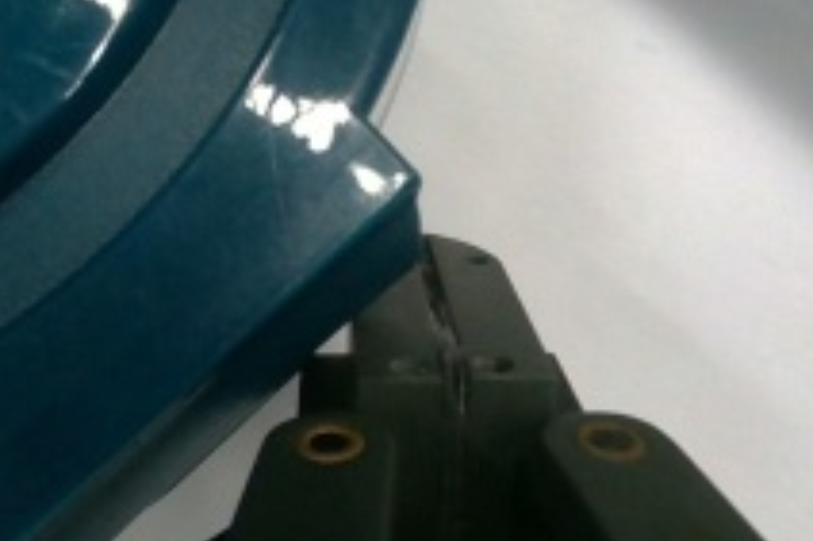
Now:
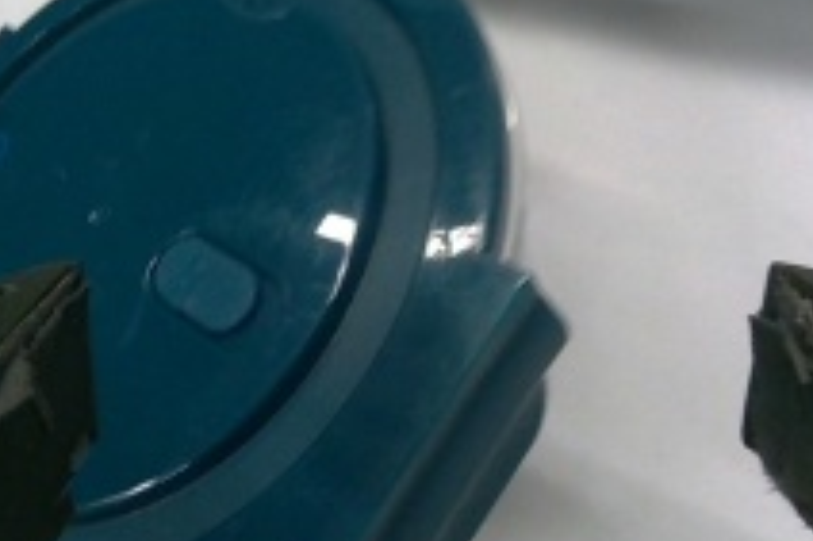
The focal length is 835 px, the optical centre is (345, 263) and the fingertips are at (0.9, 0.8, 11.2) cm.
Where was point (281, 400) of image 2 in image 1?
out of view
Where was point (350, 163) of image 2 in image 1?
out of view
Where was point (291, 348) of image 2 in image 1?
out of view
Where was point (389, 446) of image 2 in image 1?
[109, 394]
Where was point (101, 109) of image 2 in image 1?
out of view
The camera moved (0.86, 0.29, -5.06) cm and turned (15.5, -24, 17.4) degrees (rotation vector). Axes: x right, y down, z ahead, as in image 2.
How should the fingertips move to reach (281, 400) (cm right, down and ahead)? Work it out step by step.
In image 1: out of view, so can't triangulate
Depth by eye ~ 11.9 cm
Right of the camera = (x - centre x) * depth / focal length = (281 - 345) * 11.9 / 835 = -0.9 cm
Down from the camera = (y - centre y) * depth / focal length = (400 - 263) * 11.9 / 835 = 2.0 cm
From the fingertips = (right, down, depth) - fingertips = (-0.9, 2.0, 11.9) - (0.9, 0.8, 11.2) = (-1.8, 1.2, 0.7) cm
Between the fingers? maybe
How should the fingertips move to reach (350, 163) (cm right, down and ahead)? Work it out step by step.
In image 1: out of view, so can't triangulate
Depth by eye ~ 13.1 cm
Right of the camera = (x - centre x) * depth / focal length = (350 - 345) * 13.1 / 835 = 0.1 cm
Down from the camera = (y - centre y) * depth / focal length = (163 - 263) * 13.1 / 835 = -1.6 cm
From the fingertips = (right, down, depth) - fingertips = (0.1, -1.6, 13.1) - (0.9, 0.8, 11.2) = (-0.8, -2.4, 1.9) cm
Between the fingers? no
